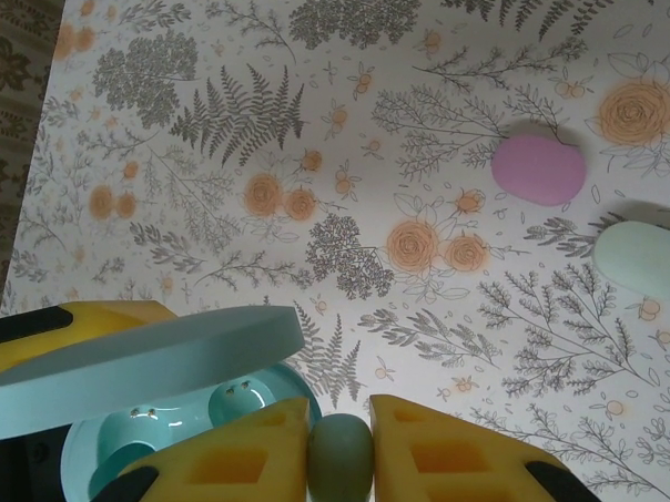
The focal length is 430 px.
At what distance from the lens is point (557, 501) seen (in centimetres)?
5.4

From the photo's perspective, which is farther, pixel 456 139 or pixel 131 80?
pixel 131 80

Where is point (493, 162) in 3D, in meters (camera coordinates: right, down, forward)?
(0.110, -0.062, 0.301)

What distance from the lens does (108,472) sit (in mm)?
97

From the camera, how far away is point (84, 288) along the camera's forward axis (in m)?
0.490

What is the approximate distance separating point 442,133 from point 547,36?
0.098 meters

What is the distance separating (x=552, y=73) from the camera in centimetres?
30.7

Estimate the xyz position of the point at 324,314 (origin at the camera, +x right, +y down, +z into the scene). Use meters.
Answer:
(-0.009, 0.054, 0.369)

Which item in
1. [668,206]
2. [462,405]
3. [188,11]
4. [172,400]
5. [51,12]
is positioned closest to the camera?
[172,400]

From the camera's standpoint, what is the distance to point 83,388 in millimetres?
64

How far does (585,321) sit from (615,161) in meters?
0.110

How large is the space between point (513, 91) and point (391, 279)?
16.8 cm

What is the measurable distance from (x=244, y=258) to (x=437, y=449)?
0.349 m

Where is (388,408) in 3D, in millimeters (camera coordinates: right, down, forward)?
(10, 30, 83)

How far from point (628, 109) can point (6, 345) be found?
351 mm

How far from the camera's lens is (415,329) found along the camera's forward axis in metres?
0.337

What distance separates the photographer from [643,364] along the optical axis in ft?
0.906

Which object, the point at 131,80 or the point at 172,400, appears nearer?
the point at 172,400

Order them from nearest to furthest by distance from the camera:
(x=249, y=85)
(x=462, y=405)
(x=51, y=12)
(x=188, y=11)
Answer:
(x=462, y=405), (x=249, y=85), (x=188, y=11), (x=51, y=12)

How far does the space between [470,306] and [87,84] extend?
498mm

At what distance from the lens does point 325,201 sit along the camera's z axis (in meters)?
0.374

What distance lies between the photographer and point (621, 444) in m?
0.279

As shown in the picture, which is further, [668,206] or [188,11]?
[188,11]
